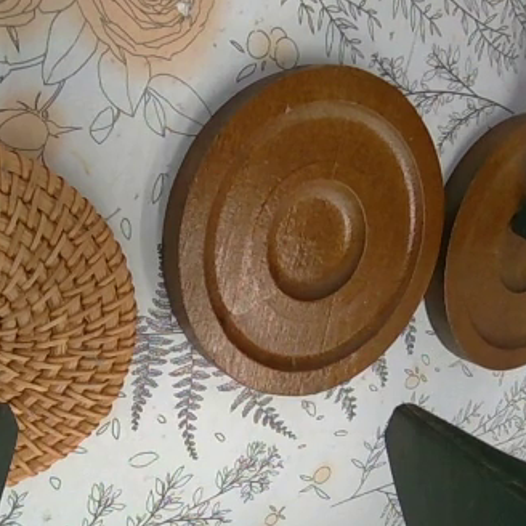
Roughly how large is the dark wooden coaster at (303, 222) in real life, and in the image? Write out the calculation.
Actual span ≈ 10.6 cm
Opposite edges: (303, 69), (303, 393)
Apparent span = 393 − 69 = 324 px
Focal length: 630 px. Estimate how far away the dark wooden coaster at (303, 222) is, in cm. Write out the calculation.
Depth = focal length × actual span ÷ apparent span = 630 × 10.6 ÷ 324 = 20.6 cm
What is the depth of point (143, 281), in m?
0.192
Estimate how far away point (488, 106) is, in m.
0.239
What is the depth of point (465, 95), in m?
0.231
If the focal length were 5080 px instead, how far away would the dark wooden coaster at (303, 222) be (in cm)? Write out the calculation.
Depth = focal length × actual span ÷ apparent span = 5080 × 10.6 ÷ 324 = 166.2 cm
